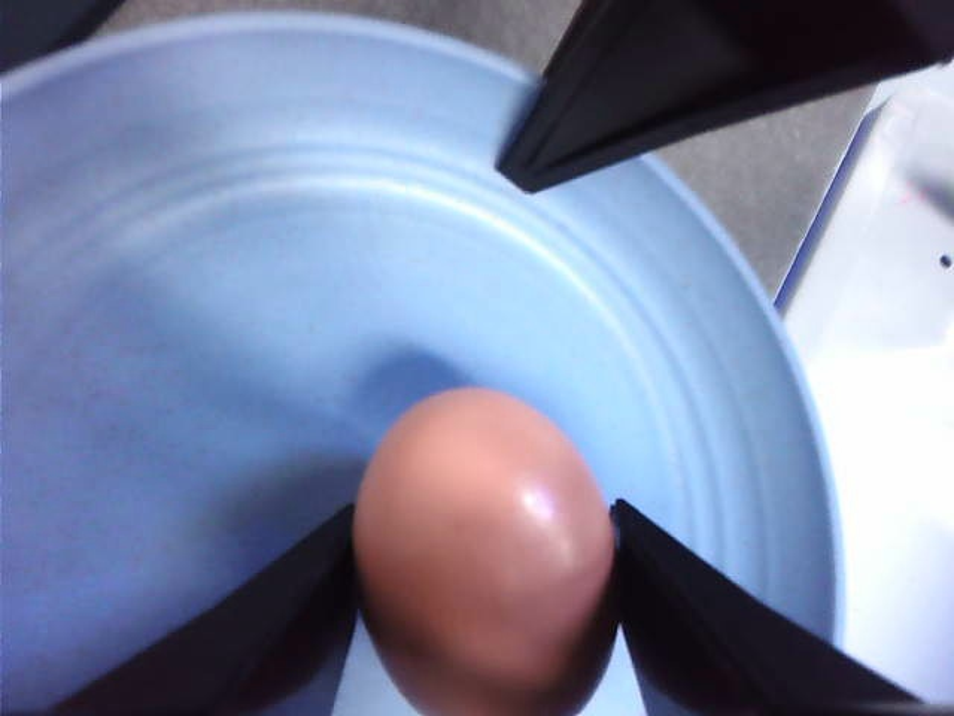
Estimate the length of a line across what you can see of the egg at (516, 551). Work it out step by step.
Actual size: about 3.9 cm
Edges: (355, 554), (613, 550)
Size in the image = sqrt((613 - 355)^2 + (554 - 550)^2) = 258 px
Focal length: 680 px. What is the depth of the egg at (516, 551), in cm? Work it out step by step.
Distance from the camera = focal length * actual size / size in the image = 680 * 3.9 / 258 = 10.3 cm
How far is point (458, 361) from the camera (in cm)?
15.7
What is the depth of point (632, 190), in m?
0.15
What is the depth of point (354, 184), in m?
0.15
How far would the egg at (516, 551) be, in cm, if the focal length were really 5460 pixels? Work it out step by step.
Distance from the camera = focal length * actual size / size in the image = 5460 * 3.9 / 258 = 82.5 cm
